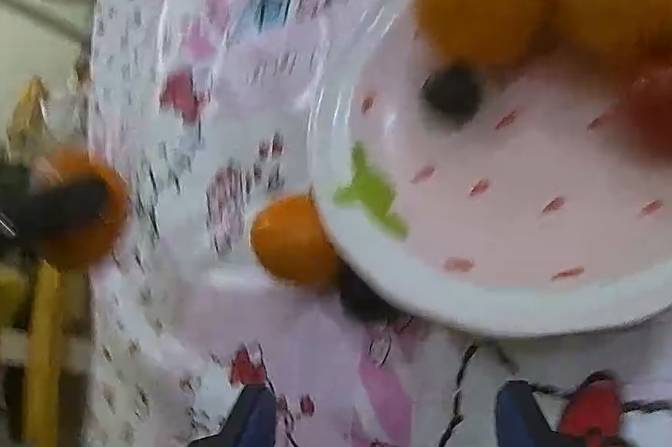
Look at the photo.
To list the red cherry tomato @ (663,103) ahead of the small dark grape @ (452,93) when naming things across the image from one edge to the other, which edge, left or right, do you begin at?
right
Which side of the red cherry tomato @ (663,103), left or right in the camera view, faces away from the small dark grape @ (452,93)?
right
